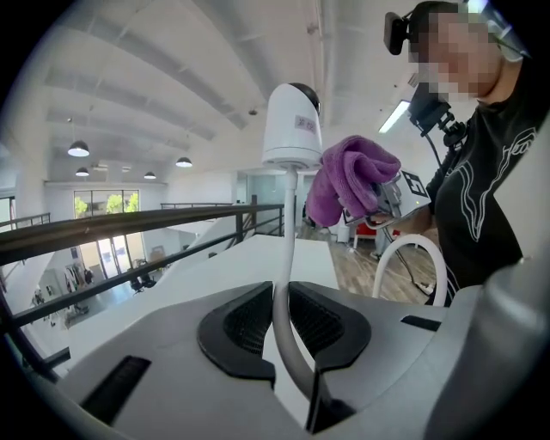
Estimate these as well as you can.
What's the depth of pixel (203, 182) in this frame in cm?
Looks like 528 cm.
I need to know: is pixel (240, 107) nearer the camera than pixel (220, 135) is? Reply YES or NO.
YES.
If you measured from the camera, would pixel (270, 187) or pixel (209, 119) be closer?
Pixel (209, 119) is closer to the camera.
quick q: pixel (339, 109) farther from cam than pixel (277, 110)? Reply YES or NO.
YES.
